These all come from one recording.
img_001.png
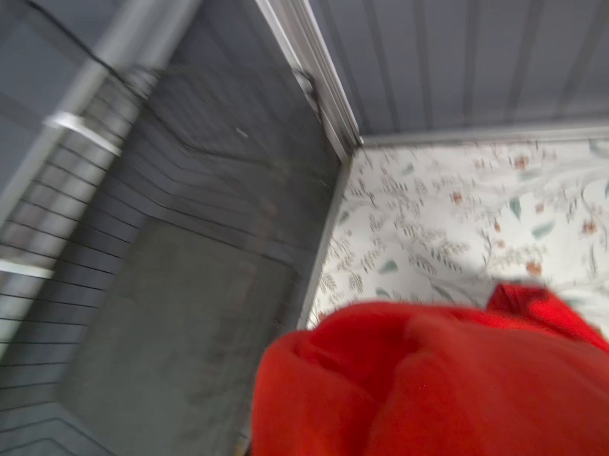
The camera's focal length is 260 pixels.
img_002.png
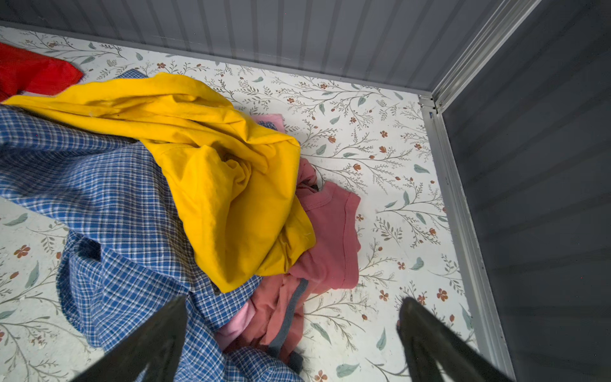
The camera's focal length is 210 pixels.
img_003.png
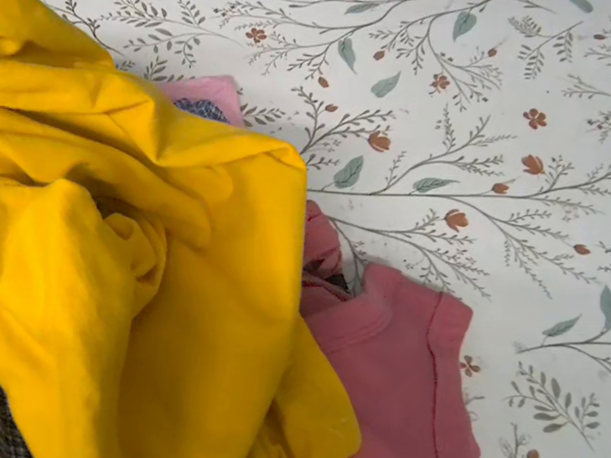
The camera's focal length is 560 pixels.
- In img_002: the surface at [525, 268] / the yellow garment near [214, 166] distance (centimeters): 47.7
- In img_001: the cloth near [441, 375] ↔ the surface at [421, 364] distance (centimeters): 0.7
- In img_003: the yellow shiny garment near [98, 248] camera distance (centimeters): 17.1
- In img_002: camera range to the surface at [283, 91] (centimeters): 48.5
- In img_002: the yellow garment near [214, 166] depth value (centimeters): 19.2
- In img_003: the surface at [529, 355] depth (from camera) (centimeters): 37.4
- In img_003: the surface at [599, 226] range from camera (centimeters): 43.2
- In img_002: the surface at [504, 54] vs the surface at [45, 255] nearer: surface at [45, 255]
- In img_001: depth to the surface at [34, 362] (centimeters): 16.4
